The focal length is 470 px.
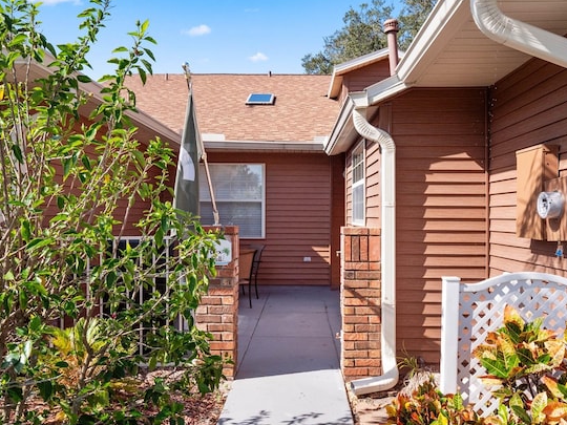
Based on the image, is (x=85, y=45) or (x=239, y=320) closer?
(x=85, y=45)

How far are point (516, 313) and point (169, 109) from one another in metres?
8.98

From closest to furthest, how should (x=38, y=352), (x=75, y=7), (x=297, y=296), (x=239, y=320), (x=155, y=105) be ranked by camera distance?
(x=38, y=352) < (x=75, y=7) < (x=239, y=320) < (x=297, y=296) < (x=155, y=105)

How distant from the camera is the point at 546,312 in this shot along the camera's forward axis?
2.48 meters

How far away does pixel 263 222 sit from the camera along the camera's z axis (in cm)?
868

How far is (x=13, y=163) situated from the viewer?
1.97 metres

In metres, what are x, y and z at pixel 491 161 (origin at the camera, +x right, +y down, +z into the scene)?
(1.76, -0.43, 3.90)

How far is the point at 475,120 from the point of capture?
13.1ft

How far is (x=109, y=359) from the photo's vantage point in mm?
2031

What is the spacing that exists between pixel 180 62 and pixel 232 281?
209 centimetres

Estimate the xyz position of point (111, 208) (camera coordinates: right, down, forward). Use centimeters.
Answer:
(-84, -2, 232)

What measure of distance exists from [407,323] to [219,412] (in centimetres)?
174

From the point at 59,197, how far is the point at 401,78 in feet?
9.13

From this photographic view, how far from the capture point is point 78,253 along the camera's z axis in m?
1.72

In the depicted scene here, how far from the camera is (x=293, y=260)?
863 centimetres

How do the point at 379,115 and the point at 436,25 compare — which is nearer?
the point at 436,25

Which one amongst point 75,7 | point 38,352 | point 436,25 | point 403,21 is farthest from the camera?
point 403,21

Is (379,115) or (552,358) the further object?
(379,115)

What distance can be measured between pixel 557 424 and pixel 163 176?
82.2 inches

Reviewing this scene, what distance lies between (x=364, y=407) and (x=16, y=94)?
2946 millimetres

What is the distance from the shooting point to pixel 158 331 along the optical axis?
211 centimetres

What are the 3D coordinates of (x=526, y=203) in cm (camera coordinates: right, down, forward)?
(162, -6, 307)

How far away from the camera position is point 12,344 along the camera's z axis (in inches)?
57.5
